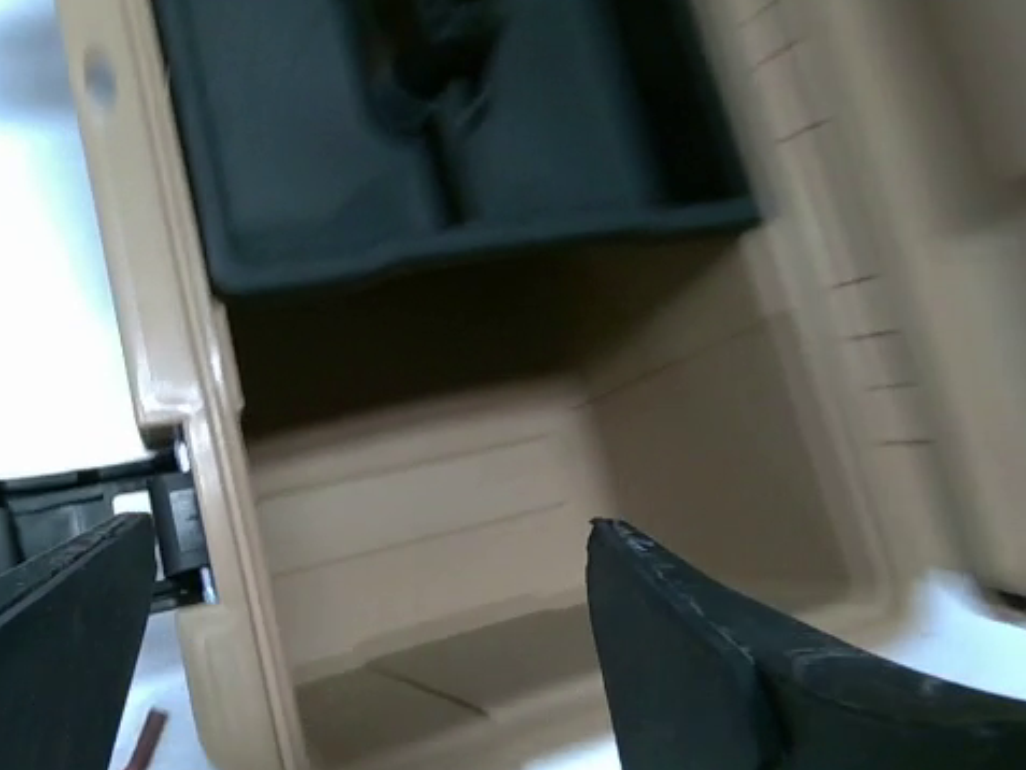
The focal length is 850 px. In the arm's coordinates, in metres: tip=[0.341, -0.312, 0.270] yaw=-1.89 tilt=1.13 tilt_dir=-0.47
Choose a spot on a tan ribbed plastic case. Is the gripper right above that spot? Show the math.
Tan ribbed plastic case: pixel (835, 401)
Spot straight below the gripper: (277, 568)
Error right in the picture ≈ 0.197 m
Error up in the picture ≈ 0.063 m
Picture right, in the arm's axes = (cos(yaw), sin(yaw)) = (cos(-1.89), sin(-1.89)) = (-0.314, -0.949)
Picture up, in the arm's axes = (-sin(yaw), cos(yaw)) = (0.949, -0.314)
Move = error right · picture right + error up · picture up = 0.197 · (-0.314, -0.949) + 0.063 · (0.949, -0.314) = (-0.002, -0.207) m
New position = tip + move = (0.341, -0.312) + (-0.002, -0.207) = (0.339, -0.519) m
Length of the move = √((-0.002)² + (-0.207)²) = 0.207 m
Lined up (within 0.02 m)? 0.207 ≥ 0.02, so no
